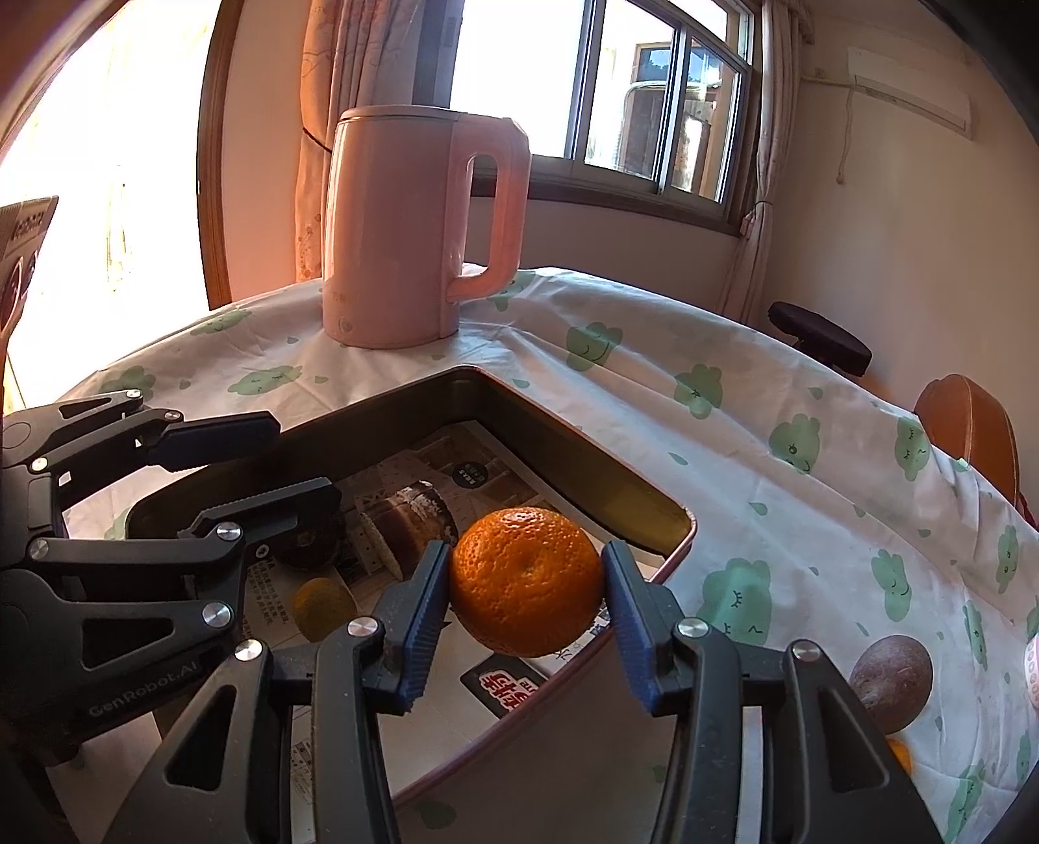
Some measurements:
I'm about to grab the small orange at [528, 582]. How wide is it?
1. 4.2 centimetres 2. 7.8 centimetres
1.
At what distance from the camera does the brown fruit at [323, 605] appear?
1. 77.8 centimetres 2. 12.1 centimetres 3. 22.5 centimetres 4. 41.8 centimetres
2.
The small orange at [528, 582] is how far from the camera?
1. 19.6 centimetres 2. 9.9 centimetres
2.
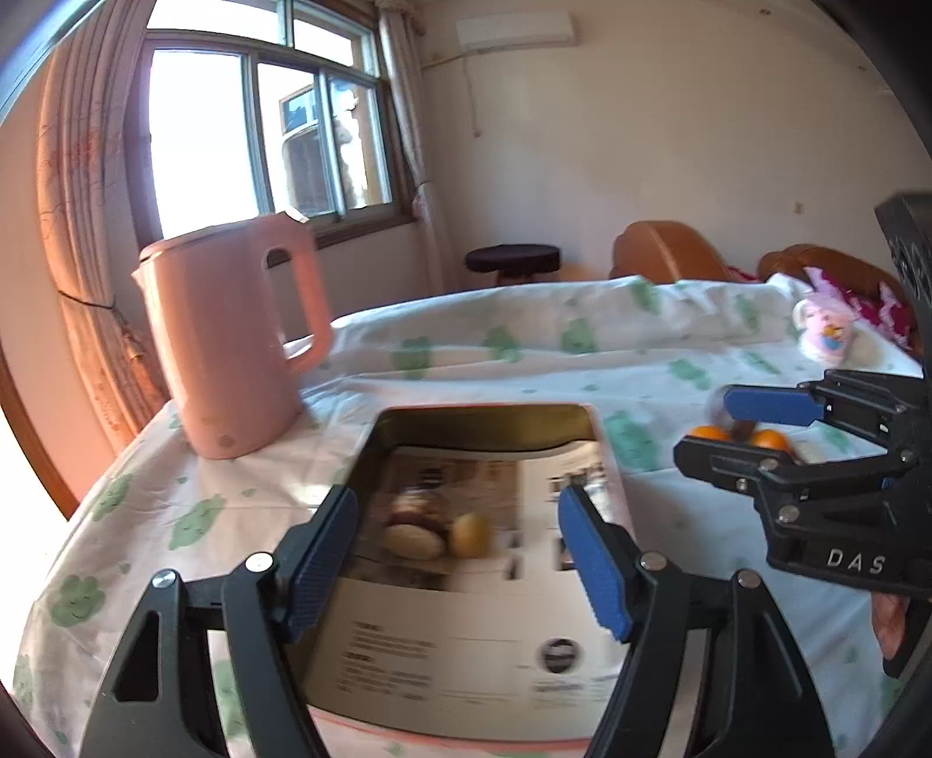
I'm about to grab the yellowish fruit at [470, 533]. How wide is it?
1. 2.3 centimetres 2. 4.9 centimetres
1.
At what distance from the camera does the yellowish fruit at [470, 533] appear?
1. 37.4 centimetres 2. 25.7 centimetres 3. 17.6 centimetres
3.
The pink kettle is how far from the camera?
1. 27.6 centimetres 2. 14.7 centimetres 3. 51.7 centimetres
1.
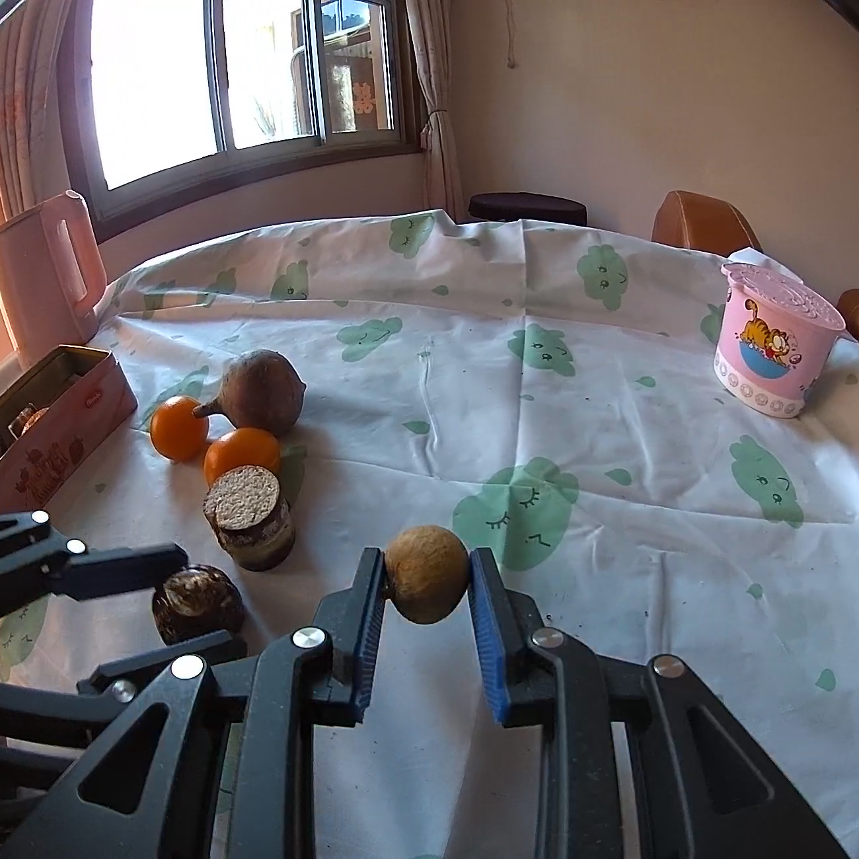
I'm about to grab the tan round fruit at [427, 561]. How wide is it?
1. 4.3 centimetres 2. 2.2 centimetres
2.
At what distance from the camera does the small orange at [178, 433] appear?
1. 19.0 centimetres 2. 28.3 centimetres
1.
The tan round fruit at [427, 561] is how far from the camera?
1. 30.7 centimetres 2. 10.6 centimetres 3. 18.0 centimetres 4. 52.2 centimetres
2.
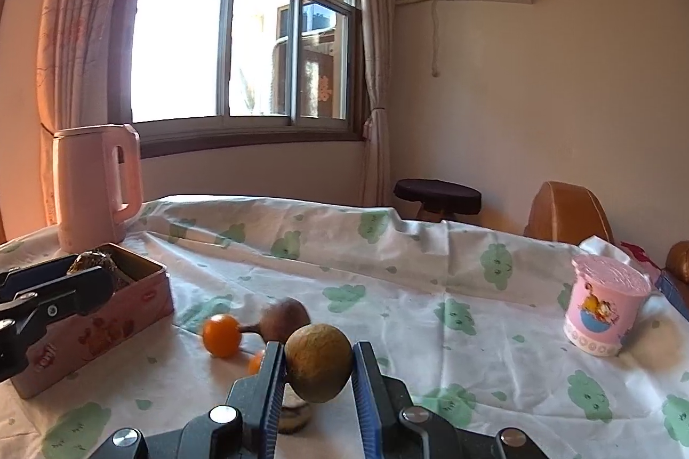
At what distance from the camera does the tan round fruit at [318, 353] appear?
1. 7.2 centimetres 2. 10.6 centimetres 3. 5.0 centimetres 4. 3.4 centimetres
2.
The orange fruit at [221, 331] is how far from the camera?
1. 25.5 centimetres 2. 13.8 centimetres 3. 7.5 centimetres 4. 4.0 centimetres
1.
